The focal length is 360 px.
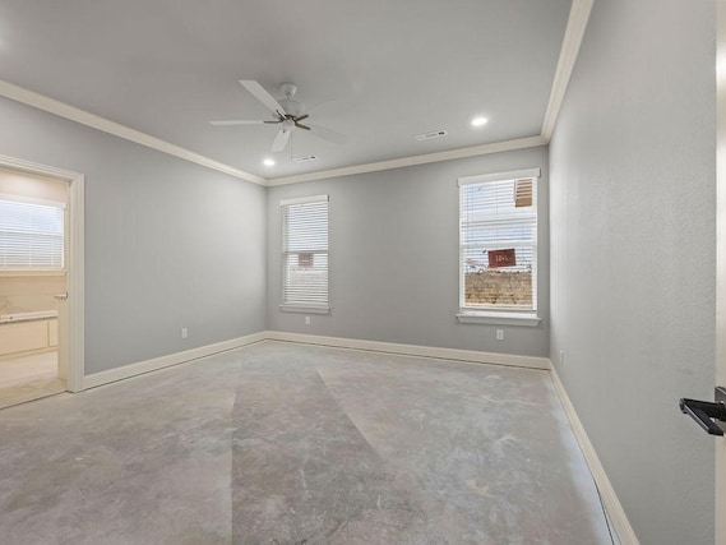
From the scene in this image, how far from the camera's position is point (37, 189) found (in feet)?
16.9

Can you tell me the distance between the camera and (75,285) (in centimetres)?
336

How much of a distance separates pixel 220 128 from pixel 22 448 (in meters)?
3.28

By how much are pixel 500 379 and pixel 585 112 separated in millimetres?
2671

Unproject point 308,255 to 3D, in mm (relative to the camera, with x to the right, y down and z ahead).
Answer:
(-917, -272, 5789)

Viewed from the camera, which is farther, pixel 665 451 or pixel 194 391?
pixel 194 391

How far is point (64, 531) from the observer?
5.16ft

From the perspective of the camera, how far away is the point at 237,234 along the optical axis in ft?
17.9

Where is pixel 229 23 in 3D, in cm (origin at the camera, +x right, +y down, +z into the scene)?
(-88, -162, 228)

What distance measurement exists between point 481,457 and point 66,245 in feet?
13.4

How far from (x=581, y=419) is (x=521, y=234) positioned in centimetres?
251

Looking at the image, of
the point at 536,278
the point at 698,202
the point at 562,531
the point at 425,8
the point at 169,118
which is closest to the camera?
the point at 698,202

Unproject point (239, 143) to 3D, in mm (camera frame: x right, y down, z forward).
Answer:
(-1531, -1582, 4286)

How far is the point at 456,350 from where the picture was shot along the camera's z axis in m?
4.74

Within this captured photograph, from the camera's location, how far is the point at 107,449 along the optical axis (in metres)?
2.30

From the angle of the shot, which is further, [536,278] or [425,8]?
[536,278]

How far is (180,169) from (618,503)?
16.8ft

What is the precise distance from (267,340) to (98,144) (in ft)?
11.8

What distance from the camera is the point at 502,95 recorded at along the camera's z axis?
10.8 ft

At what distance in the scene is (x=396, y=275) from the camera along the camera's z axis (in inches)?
201

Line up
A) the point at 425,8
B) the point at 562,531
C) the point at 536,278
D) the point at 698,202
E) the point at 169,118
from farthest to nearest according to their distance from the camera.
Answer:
1. the point at 536,278
2. the point at 169,118
3. the point at 425,8
4. the point at 562,531
5. the point at 698,202

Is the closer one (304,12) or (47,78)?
(304,12)

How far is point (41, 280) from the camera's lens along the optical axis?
5.48 metres
